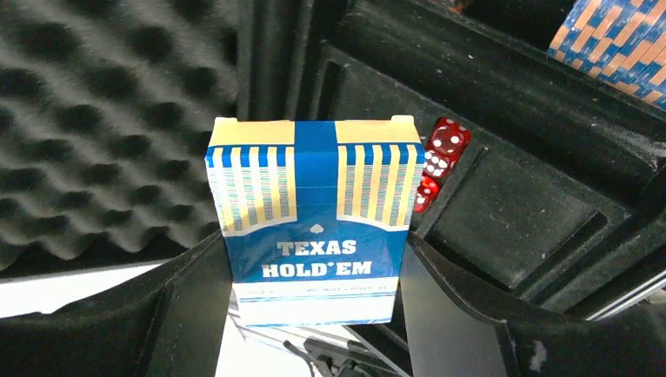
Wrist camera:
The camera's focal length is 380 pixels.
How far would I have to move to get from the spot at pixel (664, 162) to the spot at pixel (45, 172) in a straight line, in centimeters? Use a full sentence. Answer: As the crow flies, the spot at pixel (664, 162) to the spot at pixel (45, 172) is 35.3 cm.
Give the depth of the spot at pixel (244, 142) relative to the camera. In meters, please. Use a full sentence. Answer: The spot at pixel (244, 142) appears at a camera distance of 0.113 m.
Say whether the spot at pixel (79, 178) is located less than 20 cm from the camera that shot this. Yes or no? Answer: No
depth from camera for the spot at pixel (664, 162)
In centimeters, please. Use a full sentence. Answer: The spot at pixel (664, 162) appears at a camera distance of 16.2 cm.
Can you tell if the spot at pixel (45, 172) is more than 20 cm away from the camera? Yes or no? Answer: Yes
